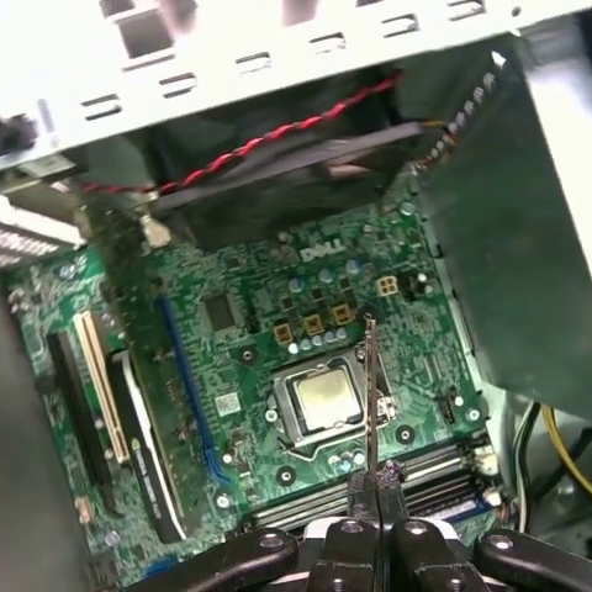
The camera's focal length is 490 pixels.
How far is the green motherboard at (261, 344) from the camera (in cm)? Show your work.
Actual size ≈ 24.7 cm
Edges: (48, 414), (446, 285)
Size in pixels = √((446 − 48)² + (414 − 285)²) = 418 px
Distance = focal length × actual size / size in pixels = 490 × 24.7 / 418 = 29.0 cm
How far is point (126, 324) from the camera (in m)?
0.221
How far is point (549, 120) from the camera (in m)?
0.160
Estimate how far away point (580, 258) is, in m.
0.163
